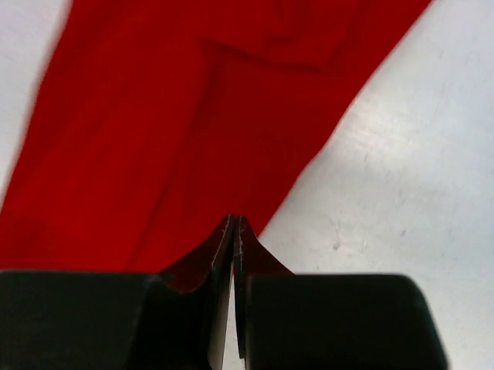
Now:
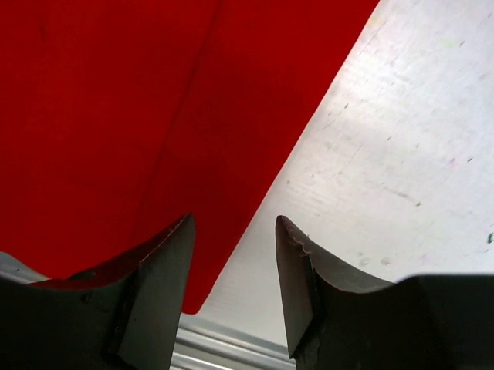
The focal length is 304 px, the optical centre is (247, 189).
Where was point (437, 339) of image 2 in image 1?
on the gripper
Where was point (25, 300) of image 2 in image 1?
on the gripper
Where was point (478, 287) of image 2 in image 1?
on the gripper
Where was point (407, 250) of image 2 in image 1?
out of view
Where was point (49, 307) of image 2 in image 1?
on the gripper
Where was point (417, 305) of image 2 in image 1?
on the gripper
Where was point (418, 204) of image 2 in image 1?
out of view
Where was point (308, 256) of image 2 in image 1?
on the gripper
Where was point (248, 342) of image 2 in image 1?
out of view
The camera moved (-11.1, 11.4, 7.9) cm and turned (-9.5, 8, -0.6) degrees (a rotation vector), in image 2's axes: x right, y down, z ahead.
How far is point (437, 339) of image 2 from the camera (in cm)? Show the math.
In image 1: it moves with the camera, so can't triangulate
Estimated depth ~ 3.3 cm
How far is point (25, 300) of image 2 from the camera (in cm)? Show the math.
In image 1: it moves with the camera, so can't triangulate
Estimated depth ~ 4.1 cm
